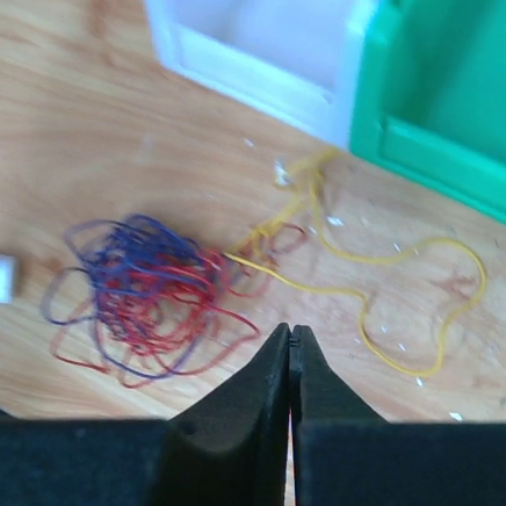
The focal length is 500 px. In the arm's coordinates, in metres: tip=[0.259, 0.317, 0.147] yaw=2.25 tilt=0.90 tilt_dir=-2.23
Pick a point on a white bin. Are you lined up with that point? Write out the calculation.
White bin: at (300, 43)
Spot straight below the gripper: (372, 306)
Gap right in the picture ~ -0.041 m
Gap up in the picture ~ 0.150 m
Picture right, in the arm's axes = (cos(yaw), sin(yaw)) = (cos(2.25), sin(2.25)) = (-0.628, 0.778)
Picture up, in the arm's axes = (-sin(yaw), cos(yaw)) = (-0.778, -0.628)
Move = gap right * picture right + gap up * picture up = -0.041 * (-0.628, 0.778) + 0.150 * (-0.778, -0.628) = (-0.091, -0.126) m
New position = tip + move = (0.259, 0.317) + (-0.091, -0.126) = (0.168, 0.191) m
Length of the move = sqrt((-0.091)**2 + (-0.126)**2) = 0.155 m
Lined up (within 0.02 m)? 0.155 >= 0.02, so no
